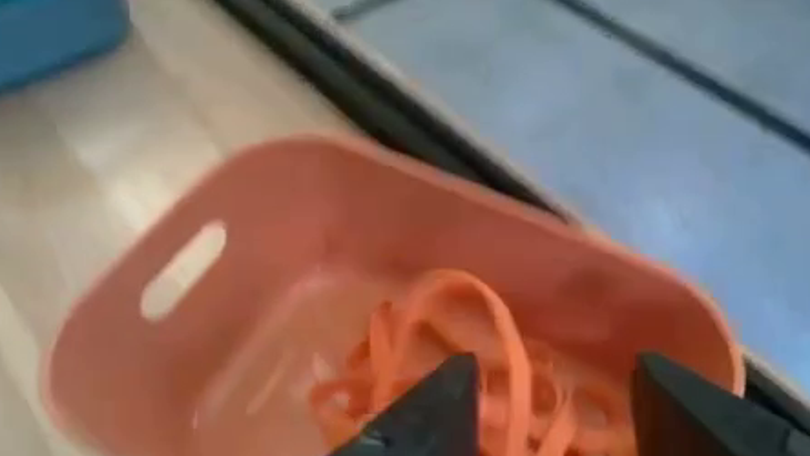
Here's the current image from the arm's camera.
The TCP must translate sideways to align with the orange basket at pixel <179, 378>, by 10.6 centimeters to the left.
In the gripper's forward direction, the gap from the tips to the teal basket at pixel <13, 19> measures 18.0 centimeters.
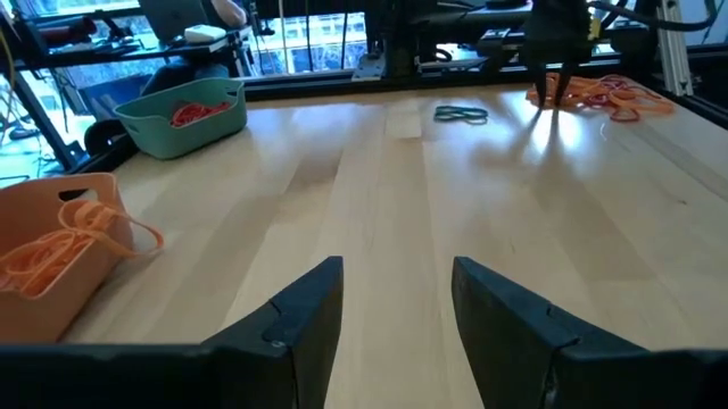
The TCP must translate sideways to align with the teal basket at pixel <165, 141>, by 24.9 centimeters to the left.
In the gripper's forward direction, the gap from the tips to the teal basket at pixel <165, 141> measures 33.5 centimeters.
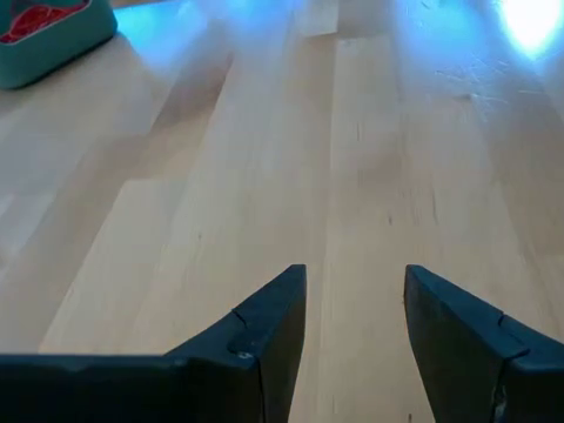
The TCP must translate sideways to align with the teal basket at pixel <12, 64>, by 29.3 centimeters to the left.
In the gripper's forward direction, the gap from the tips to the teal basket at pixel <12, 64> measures 27.1 centimeters.
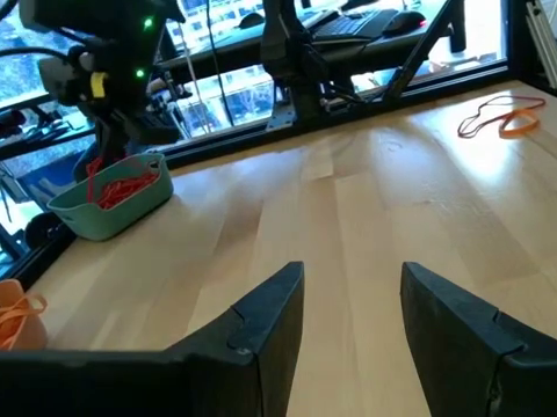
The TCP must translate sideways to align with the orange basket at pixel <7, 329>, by 27.5 centimeters to the left.
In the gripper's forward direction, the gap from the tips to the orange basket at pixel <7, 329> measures 16.3 centimeters.
